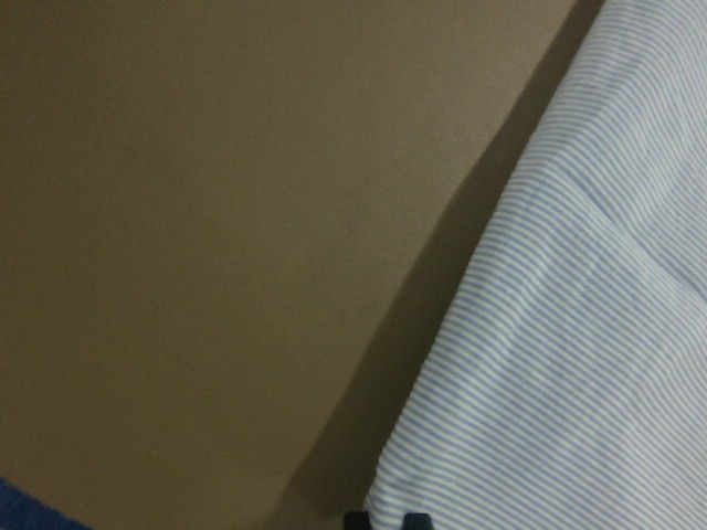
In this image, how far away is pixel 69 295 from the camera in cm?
13.3

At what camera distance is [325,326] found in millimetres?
159

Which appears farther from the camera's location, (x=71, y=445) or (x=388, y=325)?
(x=388, y=325)

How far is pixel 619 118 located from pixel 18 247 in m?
0.210

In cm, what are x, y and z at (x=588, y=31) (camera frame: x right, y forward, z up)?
(9.1, 19.8, 9.2)

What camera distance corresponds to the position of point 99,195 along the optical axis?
0.134 metres

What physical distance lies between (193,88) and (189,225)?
38 millimetres

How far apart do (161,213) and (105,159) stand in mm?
19

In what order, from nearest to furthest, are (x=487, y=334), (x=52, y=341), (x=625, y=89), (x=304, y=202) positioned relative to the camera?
(x=52, y=341) → (x=304, y=202) → (x=487, y=334) → (x=625, y=89)

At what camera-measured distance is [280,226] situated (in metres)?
0.152

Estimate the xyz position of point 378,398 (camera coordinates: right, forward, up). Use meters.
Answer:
(0.008, 0.168, -0.043)

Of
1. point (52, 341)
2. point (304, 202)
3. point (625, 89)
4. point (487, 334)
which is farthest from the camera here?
point (625, 89)

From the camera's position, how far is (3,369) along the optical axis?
129mm

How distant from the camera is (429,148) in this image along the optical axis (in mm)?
170

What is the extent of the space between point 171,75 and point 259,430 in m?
0.104

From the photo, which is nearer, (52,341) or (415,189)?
(52,341)

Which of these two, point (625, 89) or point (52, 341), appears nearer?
point (52, 341)

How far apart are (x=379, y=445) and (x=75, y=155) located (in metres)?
0.126

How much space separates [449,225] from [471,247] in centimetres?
1.3

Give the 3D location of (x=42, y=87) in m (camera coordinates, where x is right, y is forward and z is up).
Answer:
(-0.080, 0.131, 0.046)

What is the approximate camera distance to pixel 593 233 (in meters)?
0.201

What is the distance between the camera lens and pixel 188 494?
0.147 m

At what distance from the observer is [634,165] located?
206 millimetres
